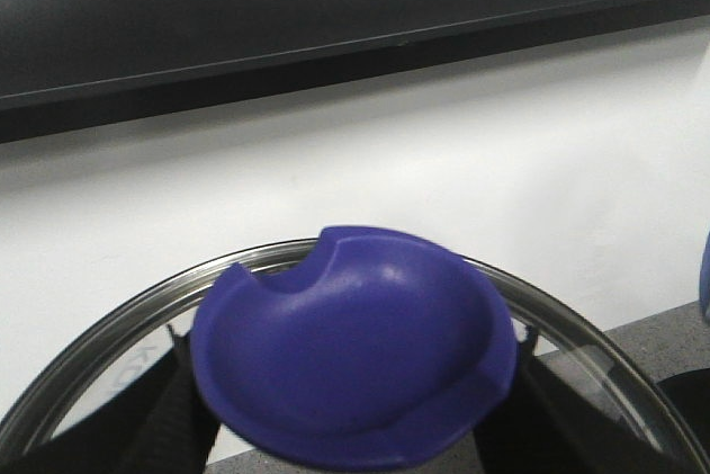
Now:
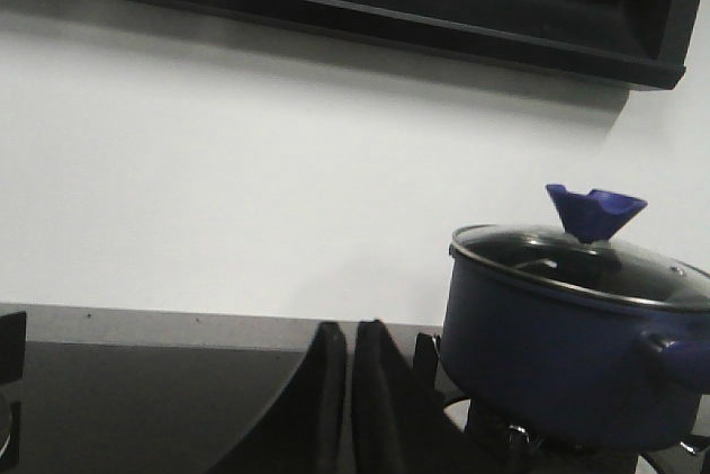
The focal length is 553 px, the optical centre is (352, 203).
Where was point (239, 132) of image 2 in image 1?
[217, 243]
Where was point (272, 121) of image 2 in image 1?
[259, 212]
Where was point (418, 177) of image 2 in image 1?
[470, 210]
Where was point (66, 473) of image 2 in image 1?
out of view
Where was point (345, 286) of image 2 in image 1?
hidden
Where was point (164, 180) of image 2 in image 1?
hidden
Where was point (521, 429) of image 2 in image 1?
out of view
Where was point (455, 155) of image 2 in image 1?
[514, 167]
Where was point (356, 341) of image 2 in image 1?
on the gripper
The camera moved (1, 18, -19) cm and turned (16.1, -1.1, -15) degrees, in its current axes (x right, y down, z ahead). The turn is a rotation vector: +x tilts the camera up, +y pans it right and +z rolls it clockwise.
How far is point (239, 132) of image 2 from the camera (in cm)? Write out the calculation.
In image 1: (217, 243)
Lens distortion: small
Corrected for the turn = (217, 243) rotated by (-16.1, 1.1, 15) degrees = (194, 366)
Shift in y = 366 - 132 = 234 px
Pixels from centre = 366 - 203 = 163 px
Depth = (focal length * move down - pixels from centre * move ahead) / shift = (553 * 18 - 163 * (-19)) / 234 = (9954 - (-3097)) / 234 = 13051 / 234 = 55.8 cm
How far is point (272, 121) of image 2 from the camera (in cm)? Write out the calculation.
In image 1: (259, 212)
Lens distortion: small
Corrected for the turn = (259, 212) rotated by (-16.1, 1.1, 15) degrees = (246, 346)
Shift in y = 346 - 121 = 225 px
Pixels from centre = 346 - 203 = 143 px
Depth = (focal length * move down - pixels from centre * move ahead) / shift = (553 * 18 - 143 * (-19)) / 225 = (9954 - (-2717)) / 225 = 12671 / 225 = 56.3 cm
